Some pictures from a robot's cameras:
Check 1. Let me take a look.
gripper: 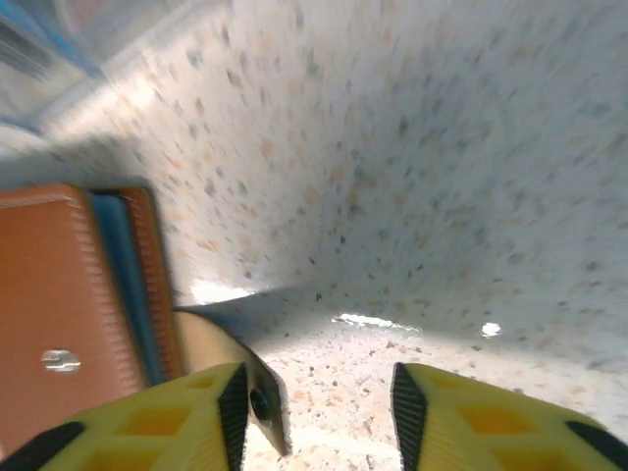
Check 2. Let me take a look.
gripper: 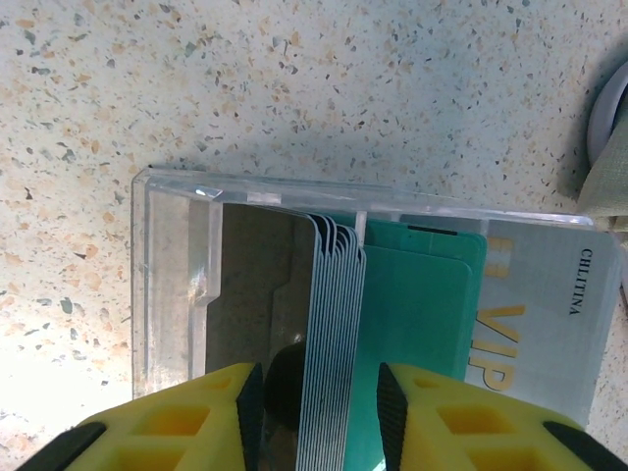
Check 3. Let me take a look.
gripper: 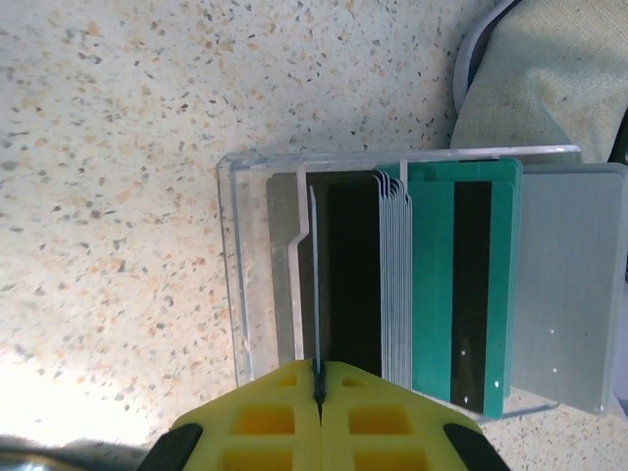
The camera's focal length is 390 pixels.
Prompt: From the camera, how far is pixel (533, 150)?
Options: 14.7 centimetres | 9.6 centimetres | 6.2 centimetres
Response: 14.7 centimetres

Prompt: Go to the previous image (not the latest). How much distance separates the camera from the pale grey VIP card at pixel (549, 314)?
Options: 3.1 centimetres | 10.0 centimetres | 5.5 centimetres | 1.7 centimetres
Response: 10.0 centimetres

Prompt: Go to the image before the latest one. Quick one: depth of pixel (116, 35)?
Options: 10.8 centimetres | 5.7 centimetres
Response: 10.8 centimetres

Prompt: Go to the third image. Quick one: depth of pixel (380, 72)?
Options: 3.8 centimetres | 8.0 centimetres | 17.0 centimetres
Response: 17.0 centimetres

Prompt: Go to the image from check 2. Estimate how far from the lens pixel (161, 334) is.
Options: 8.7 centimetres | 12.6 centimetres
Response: 12.6 centimetres

